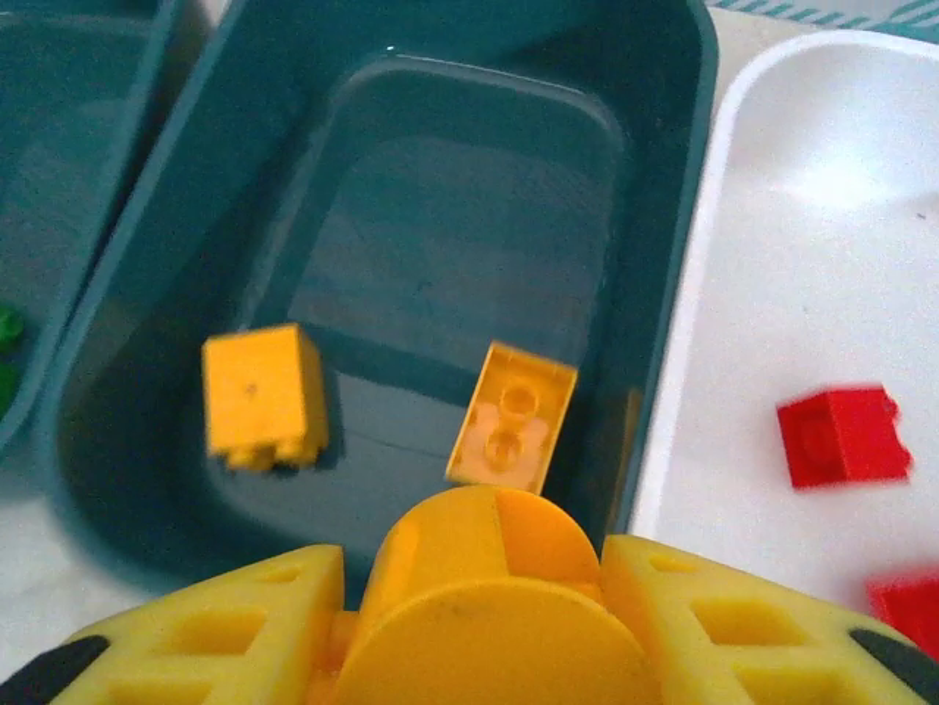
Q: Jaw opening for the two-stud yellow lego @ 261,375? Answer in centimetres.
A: 4.0 cm
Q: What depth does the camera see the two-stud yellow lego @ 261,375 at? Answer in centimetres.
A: 19.0 cm
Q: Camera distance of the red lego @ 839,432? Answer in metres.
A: 0.181 m
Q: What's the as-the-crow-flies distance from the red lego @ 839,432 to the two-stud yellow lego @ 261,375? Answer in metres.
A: 0.187 m
